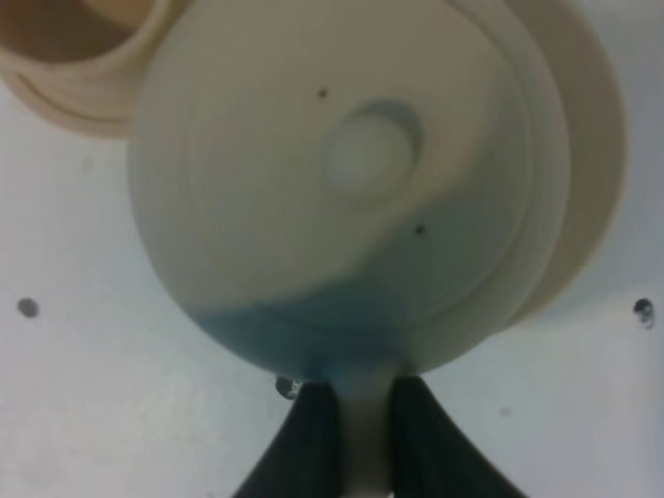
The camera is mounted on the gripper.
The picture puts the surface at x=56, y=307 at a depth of 19.6 cm.
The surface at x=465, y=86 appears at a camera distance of 14.7 cm.
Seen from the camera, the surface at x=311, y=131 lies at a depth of 14.5 cm.
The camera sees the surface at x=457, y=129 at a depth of 14.9 cm.
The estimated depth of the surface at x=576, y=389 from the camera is 20.1 cm.
